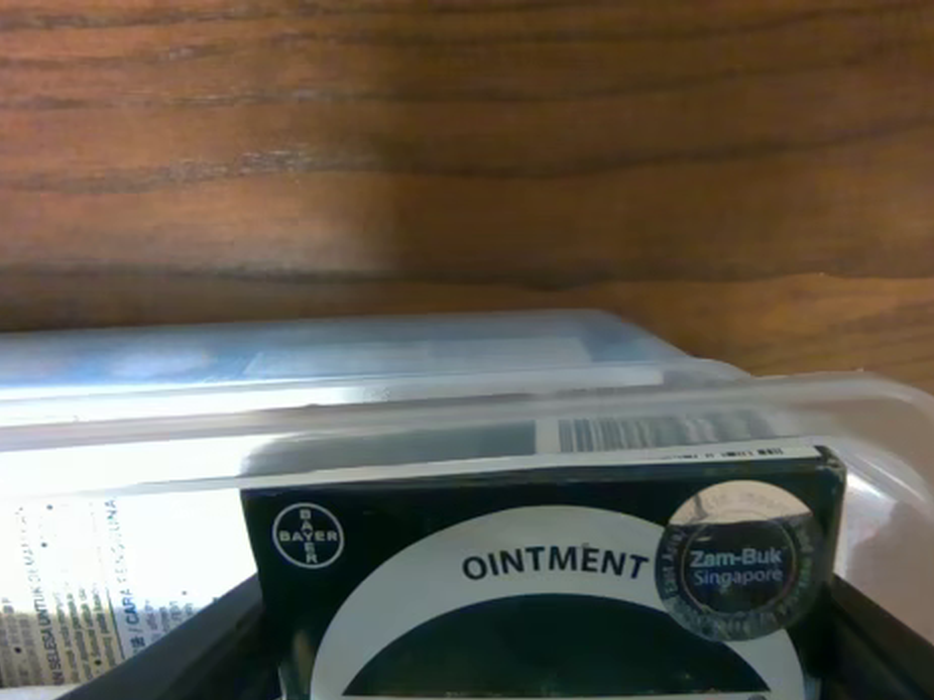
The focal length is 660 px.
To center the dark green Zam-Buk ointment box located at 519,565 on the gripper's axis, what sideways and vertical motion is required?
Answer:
left 0.3 centimeters, up 2.4 centimeters
